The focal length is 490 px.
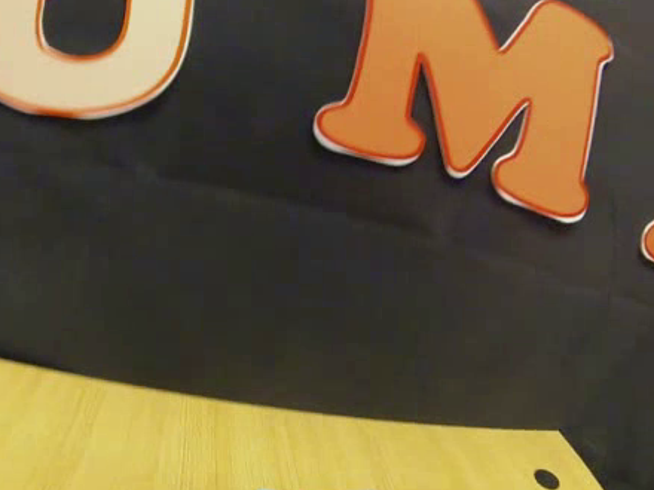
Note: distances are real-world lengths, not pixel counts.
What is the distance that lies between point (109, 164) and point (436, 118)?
373mm

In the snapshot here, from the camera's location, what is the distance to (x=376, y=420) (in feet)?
2.202

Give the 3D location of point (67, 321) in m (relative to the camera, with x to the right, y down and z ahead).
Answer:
(-0.322, 0.109, 0.523)

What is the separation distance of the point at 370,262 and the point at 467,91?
0.853 ft

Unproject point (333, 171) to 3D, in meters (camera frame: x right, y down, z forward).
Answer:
(0.011, -0.090, 0.525)

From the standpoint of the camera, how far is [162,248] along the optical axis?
1.690 feet

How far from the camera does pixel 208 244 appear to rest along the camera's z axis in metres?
0.524

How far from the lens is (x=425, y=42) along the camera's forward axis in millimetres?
492

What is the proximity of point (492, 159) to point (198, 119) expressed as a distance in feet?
1.148

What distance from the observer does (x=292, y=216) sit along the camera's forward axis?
1.747ft

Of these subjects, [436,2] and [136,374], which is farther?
[136,374]

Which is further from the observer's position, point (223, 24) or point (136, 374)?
point (136, 374)

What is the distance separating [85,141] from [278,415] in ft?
1.531

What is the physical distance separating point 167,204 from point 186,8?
253mm

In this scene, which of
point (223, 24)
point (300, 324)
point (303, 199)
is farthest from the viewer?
point (300, 324)

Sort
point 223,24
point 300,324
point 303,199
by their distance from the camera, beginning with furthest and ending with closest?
1. point 300,324
2. point 303,199
3. point 223,24

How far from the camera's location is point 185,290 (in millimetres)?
540

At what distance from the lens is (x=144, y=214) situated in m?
0.497

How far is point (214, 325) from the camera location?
567mm

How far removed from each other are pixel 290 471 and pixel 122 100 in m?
0.512

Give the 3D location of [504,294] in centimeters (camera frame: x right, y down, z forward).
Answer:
(25.7, 6.5, 63.6)

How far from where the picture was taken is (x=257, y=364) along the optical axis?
603 millimetres
